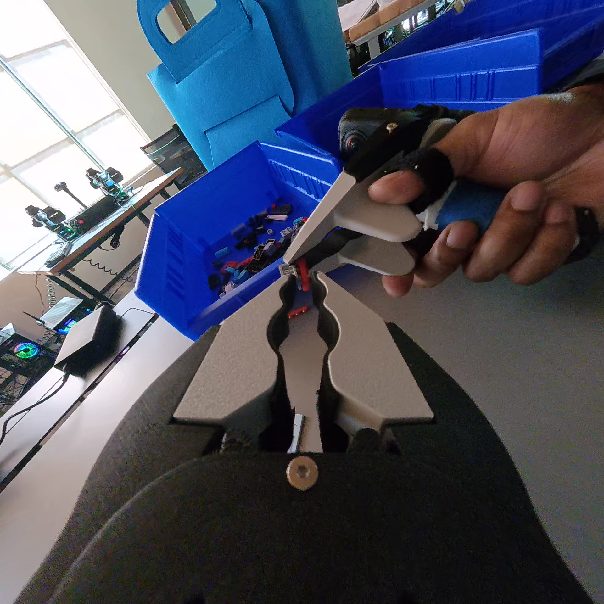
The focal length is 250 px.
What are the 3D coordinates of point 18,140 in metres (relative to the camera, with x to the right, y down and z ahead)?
(-2.938, -1.675, 2.628)

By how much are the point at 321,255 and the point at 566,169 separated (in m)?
0.14

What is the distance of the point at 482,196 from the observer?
0.489 feet

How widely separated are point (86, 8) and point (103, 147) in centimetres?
147.2

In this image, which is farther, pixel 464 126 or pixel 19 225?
pixel 19 225

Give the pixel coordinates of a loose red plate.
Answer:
(298, 312)

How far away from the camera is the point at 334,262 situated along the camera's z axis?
0.18 meters

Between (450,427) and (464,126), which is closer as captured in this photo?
(450,427)

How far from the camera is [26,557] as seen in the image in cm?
21.3

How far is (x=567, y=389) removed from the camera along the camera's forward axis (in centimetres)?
14.0

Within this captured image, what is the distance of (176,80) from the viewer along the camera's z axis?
464 millimetres

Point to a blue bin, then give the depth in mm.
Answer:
(170,261), 323 mm

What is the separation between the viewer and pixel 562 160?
0.13 metres

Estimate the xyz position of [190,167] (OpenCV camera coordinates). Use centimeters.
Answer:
(-100.2, -121.4, 228.3)

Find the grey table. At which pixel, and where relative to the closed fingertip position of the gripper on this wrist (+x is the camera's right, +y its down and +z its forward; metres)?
[474,359], offset (0.115, 0.055, 0.017)

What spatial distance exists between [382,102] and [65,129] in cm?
405.0

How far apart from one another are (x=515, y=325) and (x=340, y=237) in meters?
0.13

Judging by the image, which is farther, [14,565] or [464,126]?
[14,565]

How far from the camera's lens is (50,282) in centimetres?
270.1

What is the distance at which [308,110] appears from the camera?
0.43 metres
